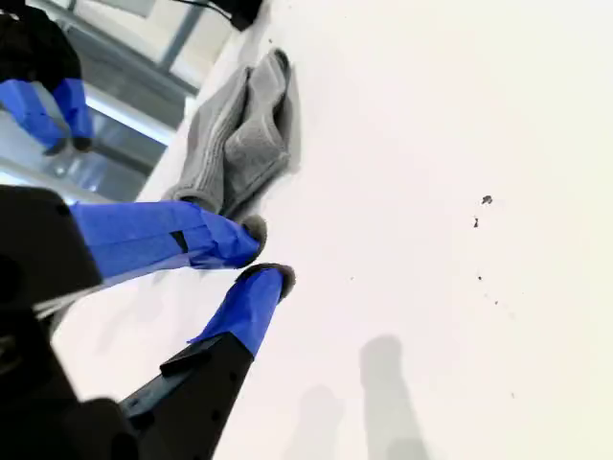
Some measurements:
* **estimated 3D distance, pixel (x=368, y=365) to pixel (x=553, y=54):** 0.138 m
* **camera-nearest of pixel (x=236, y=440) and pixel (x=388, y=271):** pixel (x=388, y=271)
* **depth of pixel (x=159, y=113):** 3.099 m
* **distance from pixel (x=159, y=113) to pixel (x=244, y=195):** 3.051 m
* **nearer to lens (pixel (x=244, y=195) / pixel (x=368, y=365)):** pixel (x=368, y=365)
